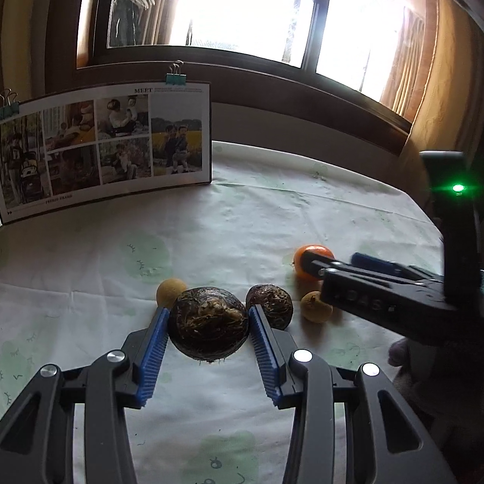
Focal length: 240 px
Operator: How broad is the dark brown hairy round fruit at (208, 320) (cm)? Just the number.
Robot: 3.9
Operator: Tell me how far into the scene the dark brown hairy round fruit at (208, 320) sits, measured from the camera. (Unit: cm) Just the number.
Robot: 10.5
